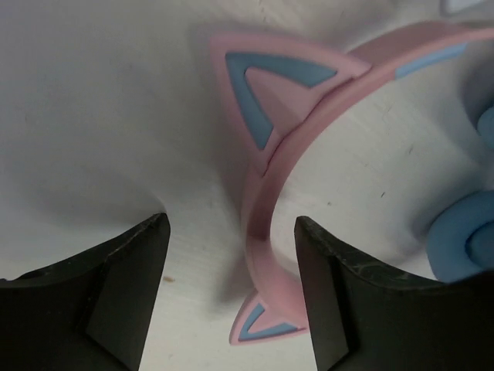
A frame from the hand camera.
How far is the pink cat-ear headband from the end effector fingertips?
About 7.1 cm.
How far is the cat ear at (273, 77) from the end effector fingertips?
About 7.3 cm.
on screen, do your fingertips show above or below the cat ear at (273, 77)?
Below.
